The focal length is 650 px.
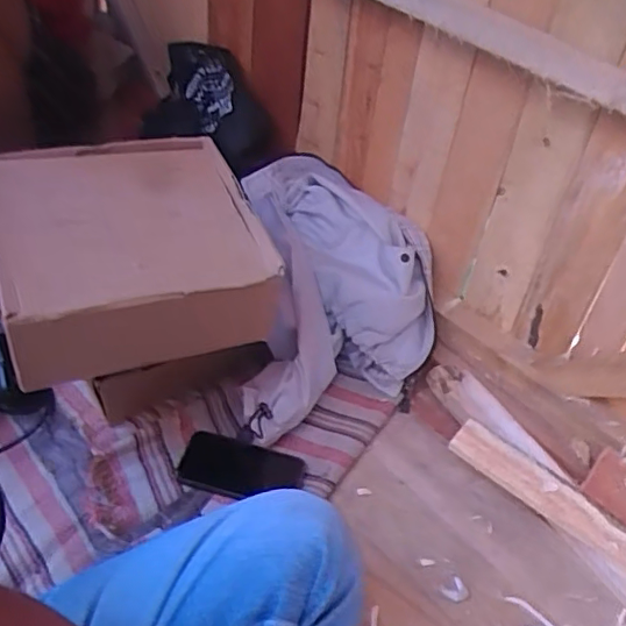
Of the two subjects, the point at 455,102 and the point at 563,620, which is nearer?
the point at 563,620

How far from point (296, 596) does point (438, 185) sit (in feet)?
2.129

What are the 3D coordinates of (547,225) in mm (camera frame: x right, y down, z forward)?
(311, -116, 858)

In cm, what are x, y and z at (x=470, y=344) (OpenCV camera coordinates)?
(23.4, 4.8, 96.3)

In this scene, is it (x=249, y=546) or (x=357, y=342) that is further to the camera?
(x=357, y=342)

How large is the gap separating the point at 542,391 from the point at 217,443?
45.4cm

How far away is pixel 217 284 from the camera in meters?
0.626

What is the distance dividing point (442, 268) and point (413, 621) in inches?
20.65

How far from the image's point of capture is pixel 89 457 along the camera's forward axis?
0.795m

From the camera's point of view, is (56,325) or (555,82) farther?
(555,82)

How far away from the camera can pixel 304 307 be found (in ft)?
2.879

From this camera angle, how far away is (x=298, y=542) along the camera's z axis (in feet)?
1.639

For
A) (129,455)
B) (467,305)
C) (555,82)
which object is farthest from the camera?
(467,305)

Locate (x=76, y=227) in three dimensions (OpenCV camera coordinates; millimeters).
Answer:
(-237, -86, 667)

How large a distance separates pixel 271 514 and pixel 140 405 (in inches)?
18.16

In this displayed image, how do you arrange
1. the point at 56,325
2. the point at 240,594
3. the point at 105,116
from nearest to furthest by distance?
the point at 240,594 < the point at 56,325 < the point at 105,116

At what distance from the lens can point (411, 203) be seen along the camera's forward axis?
1.005 metres

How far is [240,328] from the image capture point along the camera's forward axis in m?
0.672

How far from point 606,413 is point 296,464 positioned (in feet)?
1.358

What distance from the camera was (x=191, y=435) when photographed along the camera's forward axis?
83.2cm

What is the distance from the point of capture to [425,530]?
77.9 centimetres

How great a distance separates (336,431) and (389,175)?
1.340 ft

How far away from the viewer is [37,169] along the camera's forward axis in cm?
72.3
